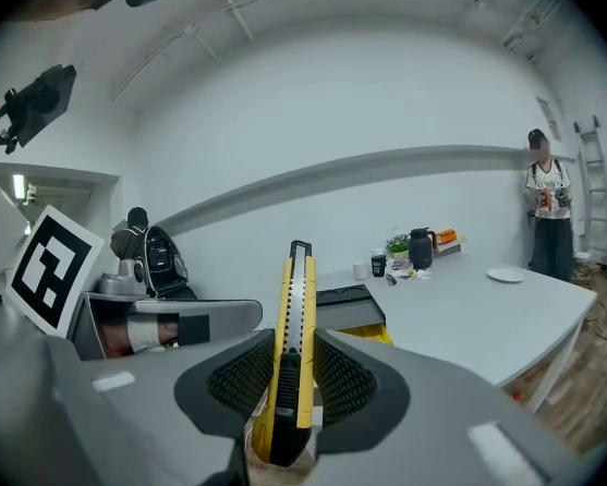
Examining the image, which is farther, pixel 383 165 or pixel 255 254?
pixel 255 254

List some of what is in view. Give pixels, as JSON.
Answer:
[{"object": "knife", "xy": [293, 336]}]

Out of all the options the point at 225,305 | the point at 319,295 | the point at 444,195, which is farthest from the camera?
the point at 444,195

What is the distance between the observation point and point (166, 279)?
930mm

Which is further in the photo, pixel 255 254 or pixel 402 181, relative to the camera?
pixel 255 254

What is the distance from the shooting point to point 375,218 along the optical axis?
1139mm

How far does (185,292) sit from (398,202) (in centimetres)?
167.7

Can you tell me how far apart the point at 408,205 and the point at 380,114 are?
0.672 metres

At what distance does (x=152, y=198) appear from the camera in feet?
4.539

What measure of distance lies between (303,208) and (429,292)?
96.1cm

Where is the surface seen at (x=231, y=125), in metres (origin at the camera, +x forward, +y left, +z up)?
(1.153, 0.585, 0.979)

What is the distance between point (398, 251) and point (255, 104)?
5.121ft

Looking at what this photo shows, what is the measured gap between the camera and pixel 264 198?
1288mm

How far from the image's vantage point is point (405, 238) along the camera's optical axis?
104.1 cm

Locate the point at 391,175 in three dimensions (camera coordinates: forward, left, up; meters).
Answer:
(1.096, -0.644, 0.496)

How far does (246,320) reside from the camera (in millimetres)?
128

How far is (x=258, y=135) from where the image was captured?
1.116 m

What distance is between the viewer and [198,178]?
1242 mm
